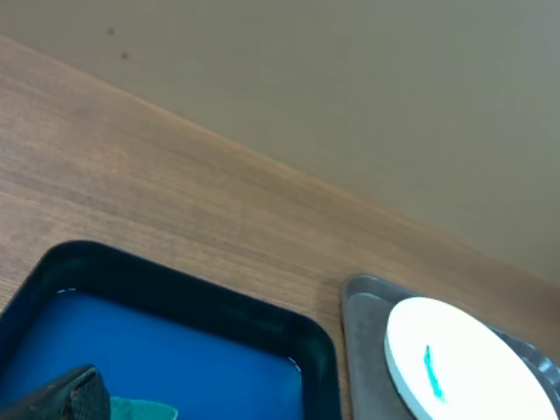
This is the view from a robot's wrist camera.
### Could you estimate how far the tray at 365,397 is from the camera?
13.5 inches.

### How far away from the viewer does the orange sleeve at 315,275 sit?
No orange sleeve in this image.

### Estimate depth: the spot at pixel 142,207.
16.4 inches.

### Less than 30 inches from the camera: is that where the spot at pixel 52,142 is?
Yes.

